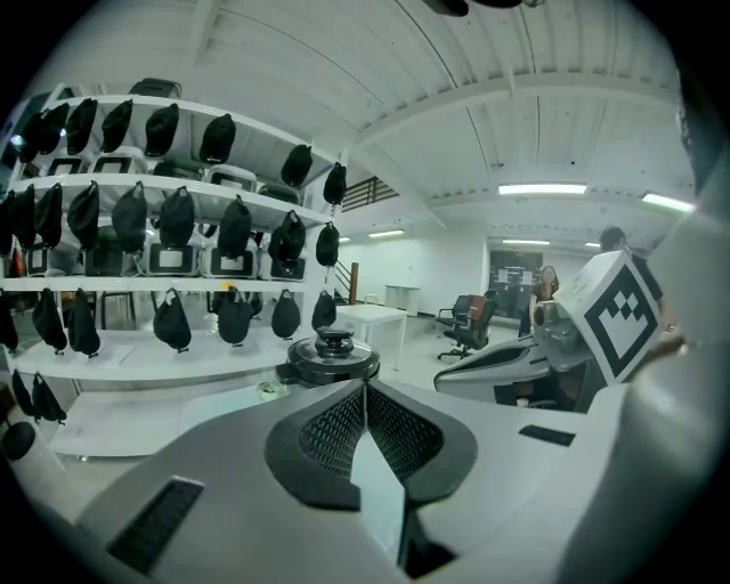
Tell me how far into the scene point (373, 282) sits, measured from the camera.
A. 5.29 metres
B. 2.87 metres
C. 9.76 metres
A.
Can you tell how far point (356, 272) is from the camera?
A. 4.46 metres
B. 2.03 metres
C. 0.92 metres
A.
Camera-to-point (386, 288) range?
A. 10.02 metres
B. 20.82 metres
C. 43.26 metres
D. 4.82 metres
D.
